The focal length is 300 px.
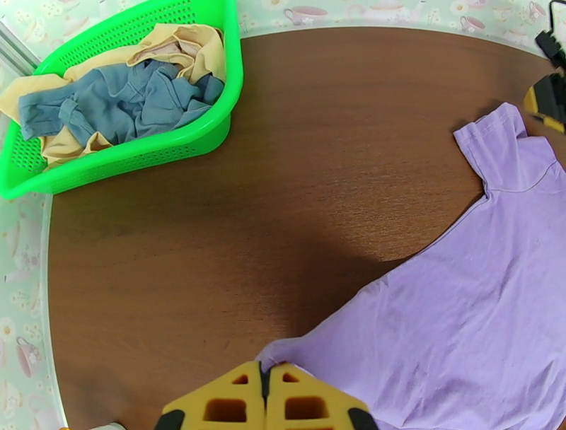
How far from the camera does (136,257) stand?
1.034ft

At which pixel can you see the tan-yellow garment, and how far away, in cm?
(184, 46), 31.1 cm

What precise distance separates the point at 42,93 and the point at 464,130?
0.598 metres

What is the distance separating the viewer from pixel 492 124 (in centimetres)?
28.9

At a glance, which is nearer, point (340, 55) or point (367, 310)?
point (367, 310)

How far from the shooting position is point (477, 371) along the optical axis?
22.3cm

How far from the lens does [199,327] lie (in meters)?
0.288

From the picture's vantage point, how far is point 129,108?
1.095ft

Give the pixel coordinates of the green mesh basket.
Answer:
[142, 152]

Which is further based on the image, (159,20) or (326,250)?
(159,20)

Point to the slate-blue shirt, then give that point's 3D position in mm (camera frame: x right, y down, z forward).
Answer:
(119, 95), at (-192, -164, 321)

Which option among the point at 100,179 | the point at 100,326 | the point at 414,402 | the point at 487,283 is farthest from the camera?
the point at 100,179

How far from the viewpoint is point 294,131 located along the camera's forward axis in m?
0.324

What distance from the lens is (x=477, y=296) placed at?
0.246 meters

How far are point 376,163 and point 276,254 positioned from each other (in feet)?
0.476

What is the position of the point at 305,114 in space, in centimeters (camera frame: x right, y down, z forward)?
(4.1, -12.6, 32.7)

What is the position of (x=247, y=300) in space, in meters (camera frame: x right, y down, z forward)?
(-0.021, 0.076, 0.288)

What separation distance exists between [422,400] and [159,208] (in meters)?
0.354

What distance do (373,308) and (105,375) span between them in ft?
1.048

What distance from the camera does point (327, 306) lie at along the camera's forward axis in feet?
0.905
